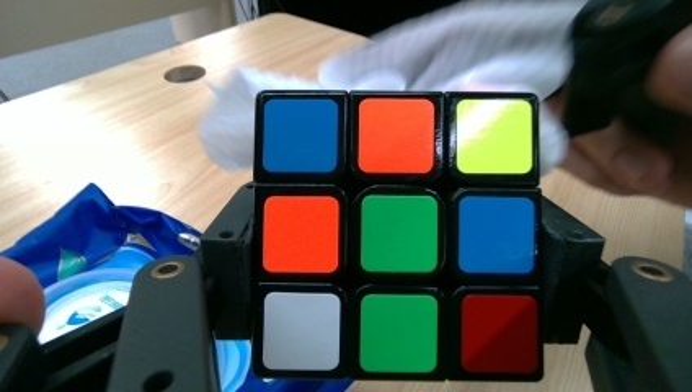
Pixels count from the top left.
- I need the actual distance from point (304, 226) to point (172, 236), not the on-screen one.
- 175 mm
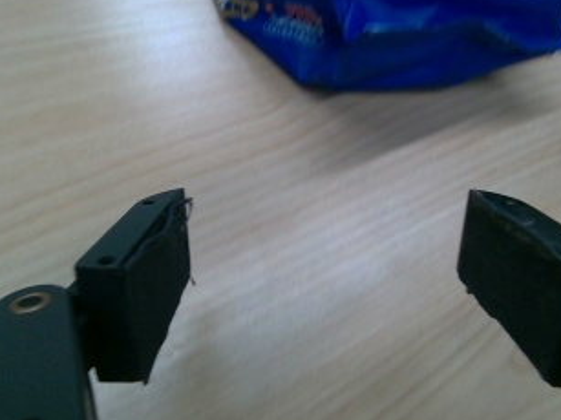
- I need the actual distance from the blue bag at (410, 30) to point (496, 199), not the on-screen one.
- 85 mm
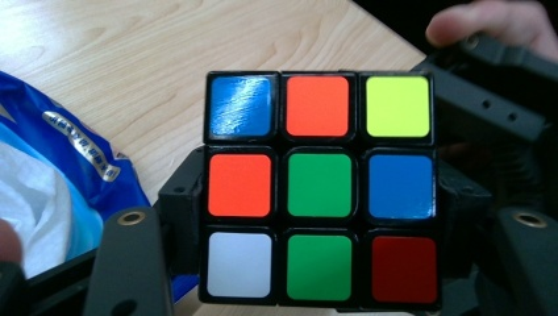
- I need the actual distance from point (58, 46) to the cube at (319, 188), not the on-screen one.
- 262 mm
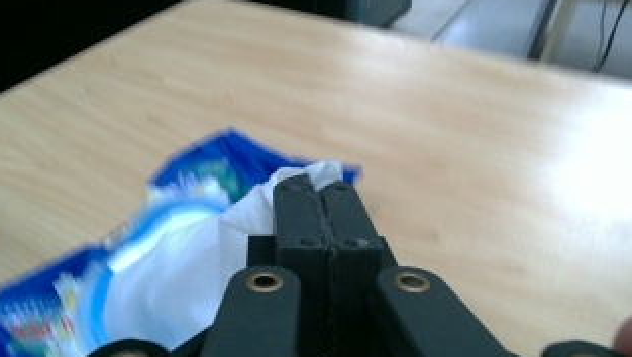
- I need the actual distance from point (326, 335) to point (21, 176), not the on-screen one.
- 325 mm
